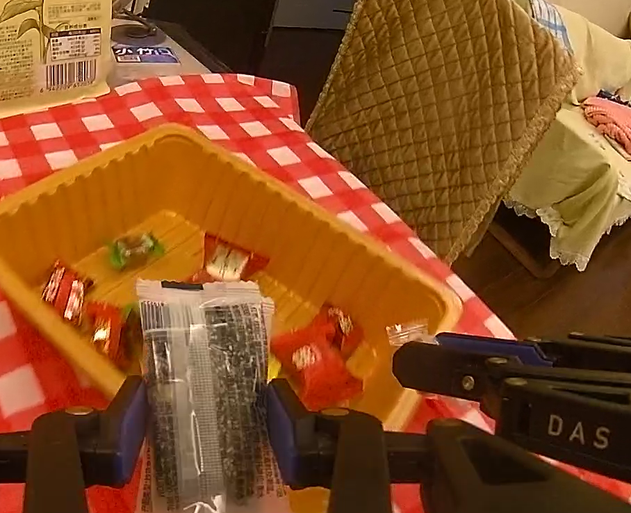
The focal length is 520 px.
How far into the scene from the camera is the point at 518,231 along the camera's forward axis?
2.033 meters

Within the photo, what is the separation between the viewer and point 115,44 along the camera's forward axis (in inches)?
25.54

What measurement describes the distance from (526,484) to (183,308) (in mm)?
114

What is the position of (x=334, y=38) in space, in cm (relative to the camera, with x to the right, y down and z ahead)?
(18.2, -152.2, 343.5)

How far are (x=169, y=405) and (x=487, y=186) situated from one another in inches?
31.49

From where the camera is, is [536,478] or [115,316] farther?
[115,316]

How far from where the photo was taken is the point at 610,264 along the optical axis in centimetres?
236.3

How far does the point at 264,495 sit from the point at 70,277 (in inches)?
9.45

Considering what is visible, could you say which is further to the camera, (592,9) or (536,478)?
(592,9)

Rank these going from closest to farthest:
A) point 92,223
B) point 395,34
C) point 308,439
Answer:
point 308,439 → point 92,223 → point 395,34

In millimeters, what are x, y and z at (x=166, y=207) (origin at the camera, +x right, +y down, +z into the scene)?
(-125, -42, 423)

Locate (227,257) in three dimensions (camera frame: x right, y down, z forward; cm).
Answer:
(-6.2, 0.1, 36.6)

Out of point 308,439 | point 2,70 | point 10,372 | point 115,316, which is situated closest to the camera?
point 308,439

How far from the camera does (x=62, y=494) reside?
0.063 m

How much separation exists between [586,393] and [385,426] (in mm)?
147

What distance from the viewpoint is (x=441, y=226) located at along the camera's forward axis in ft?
3.055

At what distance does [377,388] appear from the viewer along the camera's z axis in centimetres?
33.1

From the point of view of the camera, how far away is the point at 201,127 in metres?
0.536

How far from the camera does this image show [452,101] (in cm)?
85.5

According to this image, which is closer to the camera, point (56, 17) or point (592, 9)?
point (56, 17)

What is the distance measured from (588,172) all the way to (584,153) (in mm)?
67

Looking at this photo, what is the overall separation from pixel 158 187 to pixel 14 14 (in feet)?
0.832

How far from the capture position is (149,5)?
86.6cm
